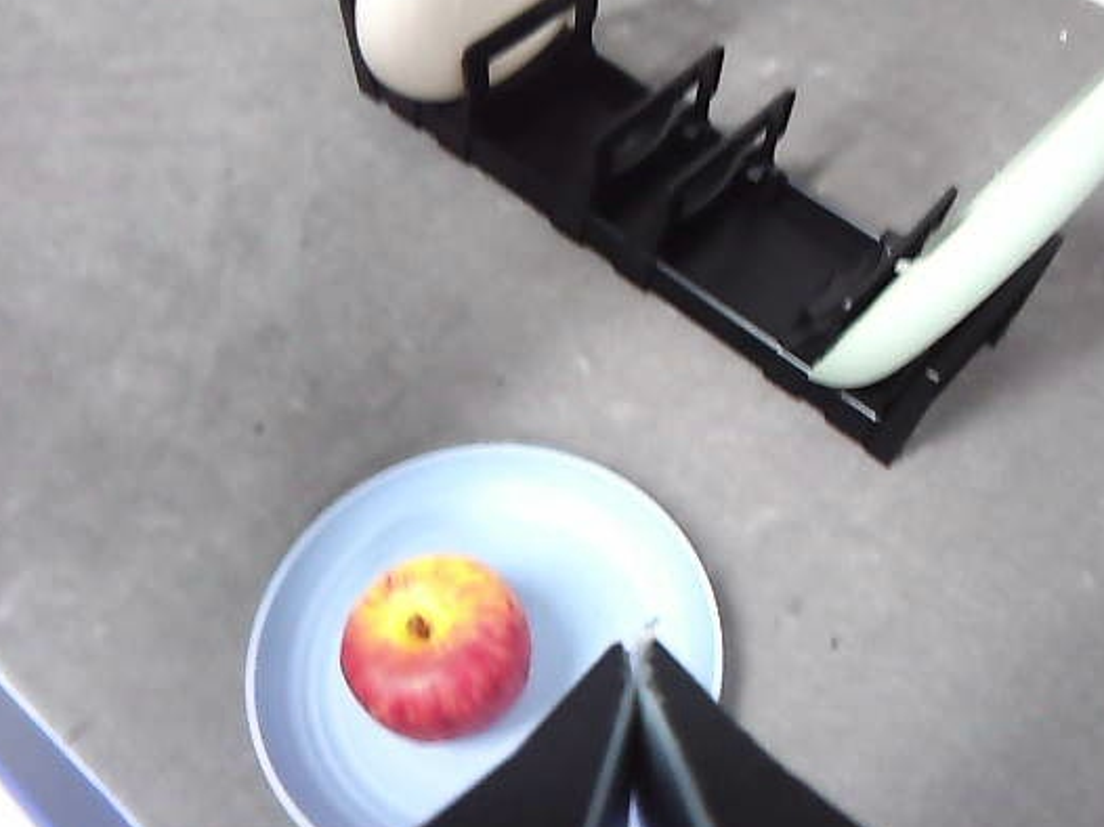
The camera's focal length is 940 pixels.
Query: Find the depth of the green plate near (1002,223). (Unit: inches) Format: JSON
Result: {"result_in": 13.7}
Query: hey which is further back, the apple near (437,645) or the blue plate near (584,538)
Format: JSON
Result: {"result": "blue plate"}
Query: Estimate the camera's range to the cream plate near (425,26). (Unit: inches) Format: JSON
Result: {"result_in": 18.8}
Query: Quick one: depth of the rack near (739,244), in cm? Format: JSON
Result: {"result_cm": 54.7}
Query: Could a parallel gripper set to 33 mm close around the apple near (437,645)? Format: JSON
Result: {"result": false}
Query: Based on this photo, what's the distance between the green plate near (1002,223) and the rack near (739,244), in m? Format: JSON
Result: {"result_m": 0.217}
